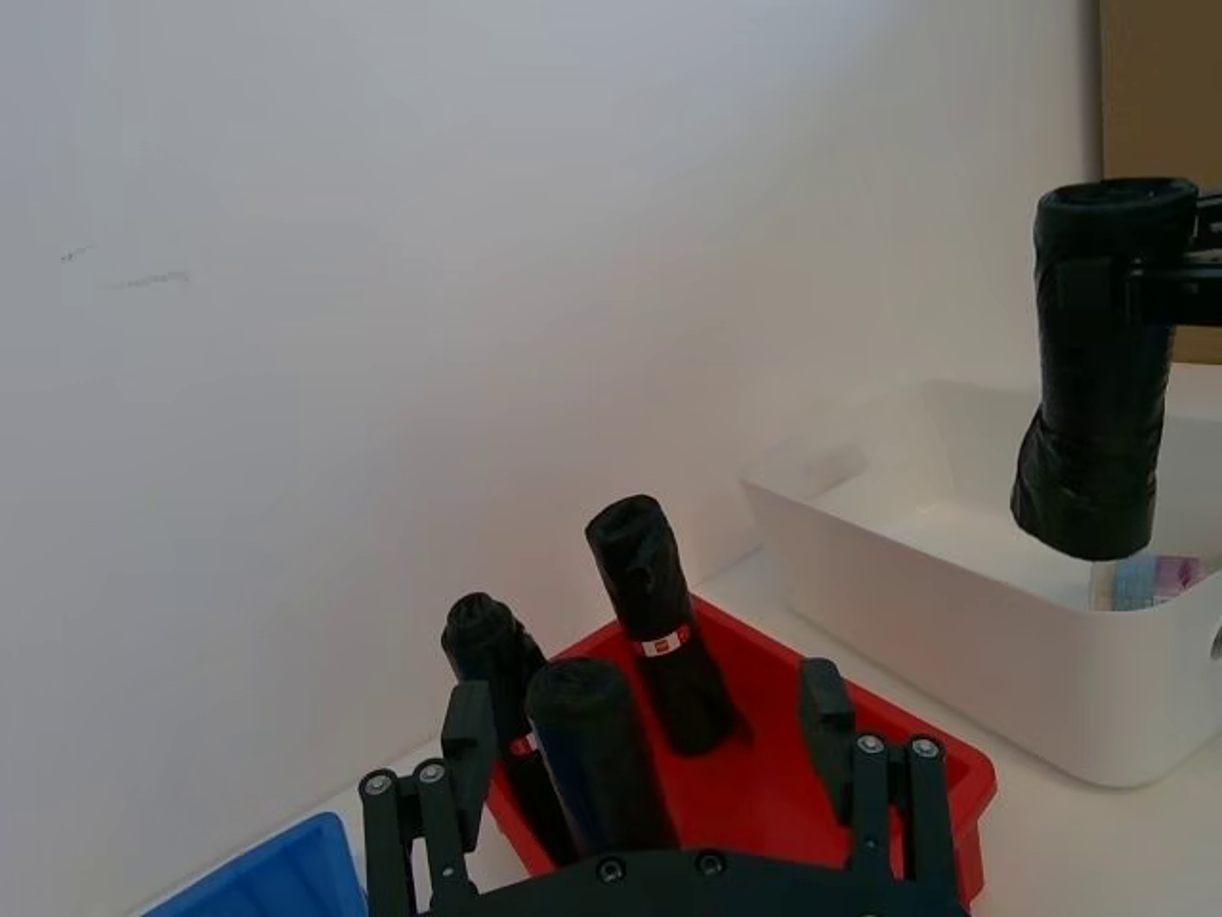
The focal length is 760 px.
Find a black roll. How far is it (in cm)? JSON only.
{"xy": [631, 535], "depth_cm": 39.4}
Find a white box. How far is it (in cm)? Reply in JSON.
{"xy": [902, 549], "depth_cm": 39.7}
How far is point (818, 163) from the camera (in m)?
0.62
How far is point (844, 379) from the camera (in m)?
0.68
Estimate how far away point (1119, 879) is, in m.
0.32
